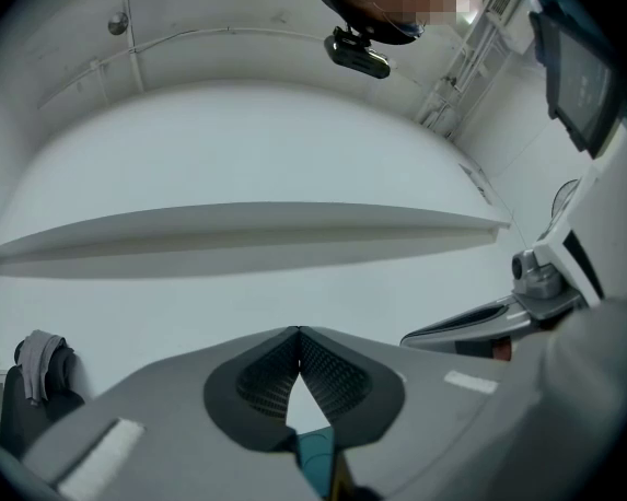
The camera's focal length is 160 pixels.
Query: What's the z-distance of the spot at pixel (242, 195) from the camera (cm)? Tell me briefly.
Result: About 43.6cm from the camera.
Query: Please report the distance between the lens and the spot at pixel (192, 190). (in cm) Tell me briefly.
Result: That's 40.0cm.
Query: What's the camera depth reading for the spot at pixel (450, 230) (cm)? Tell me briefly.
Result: About 98.2cm.
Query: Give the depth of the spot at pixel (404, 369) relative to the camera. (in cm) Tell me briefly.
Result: 5.7cm or so.
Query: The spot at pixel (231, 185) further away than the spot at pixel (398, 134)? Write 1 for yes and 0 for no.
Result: 0
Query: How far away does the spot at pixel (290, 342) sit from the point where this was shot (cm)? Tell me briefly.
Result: About 9.3cm.
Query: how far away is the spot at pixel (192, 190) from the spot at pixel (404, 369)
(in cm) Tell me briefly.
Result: The distance is about 57.1cm.
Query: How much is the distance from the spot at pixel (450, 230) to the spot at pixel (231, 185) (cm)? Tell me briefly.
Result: I'd say 132.5cm.
